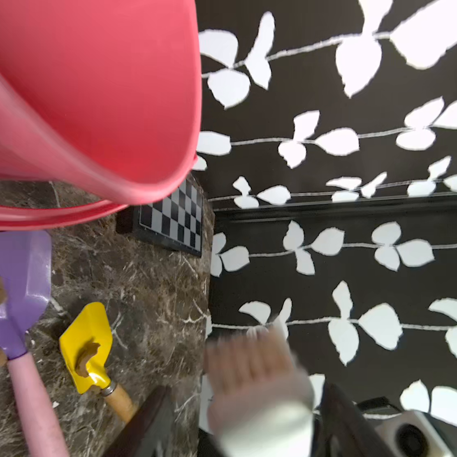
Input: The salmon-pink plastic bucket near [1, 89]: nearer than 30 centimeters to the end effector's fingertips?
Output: yes
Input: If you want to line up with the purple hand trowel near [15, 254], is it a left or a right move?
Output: left
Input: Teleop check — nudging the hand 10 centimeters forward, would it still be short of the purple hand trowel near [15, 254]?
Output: yes
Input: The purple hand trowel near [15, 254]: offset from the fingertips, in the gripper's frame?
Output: left by 19.0 centimeters; down by 2.7 centimeters; forward by 14.0 centimeters
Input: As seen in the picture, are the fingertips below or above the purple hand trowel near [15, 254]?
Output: below
